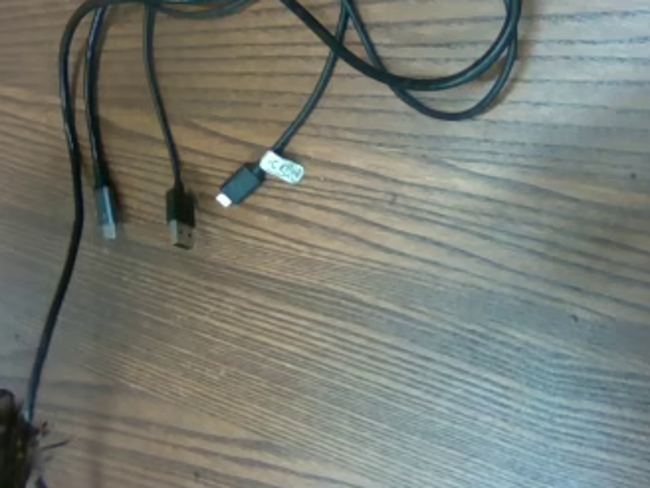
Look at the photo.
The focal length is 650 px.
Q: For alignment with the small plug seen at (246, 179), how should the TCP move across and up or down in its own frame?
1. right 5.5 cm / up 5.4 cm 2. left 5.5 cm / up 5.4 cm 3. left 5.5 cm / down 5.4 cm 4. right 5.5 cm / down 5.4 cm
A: 3
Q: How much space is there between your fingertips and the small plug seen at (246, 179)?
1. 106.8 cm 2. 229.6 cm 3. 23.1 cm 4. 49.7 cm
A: 3
